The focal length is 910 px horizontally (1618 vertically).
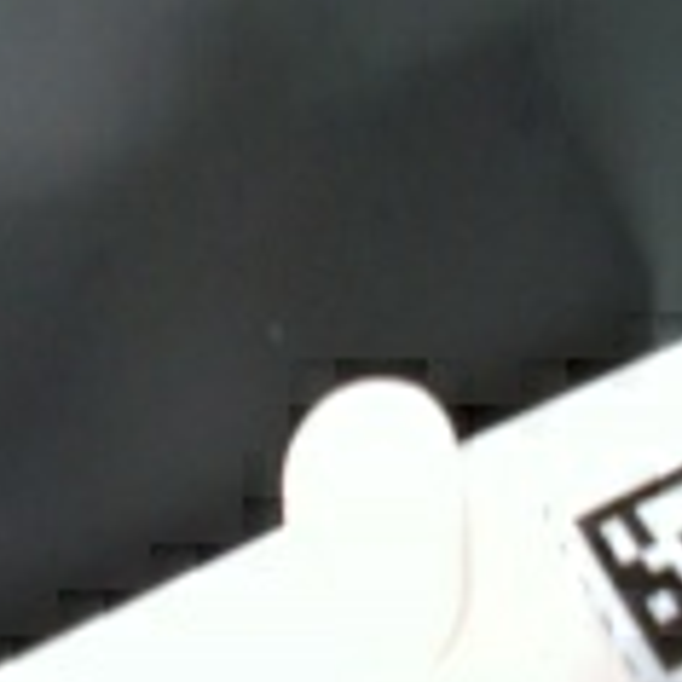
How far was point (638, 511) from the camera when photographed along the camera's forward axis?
0.382 feet

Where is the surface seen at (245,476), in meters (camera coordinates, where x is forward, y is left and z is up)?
(0.127, 0.013, -0.011)

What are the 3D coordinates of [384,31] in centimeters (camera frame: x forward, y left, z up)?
(11.8, -0.6, 2.3)

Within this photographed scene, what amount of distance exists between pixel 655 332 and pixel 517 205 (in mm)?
28

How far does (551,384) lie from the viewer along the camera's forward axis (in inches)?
5.44

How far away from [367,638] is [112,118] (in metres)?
0.05

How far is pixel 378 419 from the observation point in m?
0.10

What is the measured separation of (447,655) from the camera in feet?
0.35

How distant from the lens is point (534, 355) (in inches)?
5.36

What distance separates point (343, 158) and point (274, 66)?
0.01 metres

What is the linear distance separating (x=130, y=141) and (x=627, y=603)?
2.68 inches

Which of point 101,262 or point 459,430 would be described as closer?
point 101,262

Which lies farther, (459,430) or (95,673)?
(459,430)

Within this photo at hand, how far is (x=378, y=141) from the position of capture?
0.12 m

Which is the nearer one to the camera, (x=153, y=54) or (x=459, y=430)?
(x=153, y=54)

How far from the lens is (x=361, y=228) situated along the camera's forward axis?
12.4 cm

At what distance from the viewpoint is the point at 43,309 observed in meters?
0.11

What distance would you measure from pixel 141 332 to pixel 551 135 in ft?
0.19

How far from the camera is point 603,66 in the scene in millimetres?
129

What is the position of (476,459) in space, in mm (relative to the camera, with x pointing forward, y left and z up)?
(126, -19, -9)
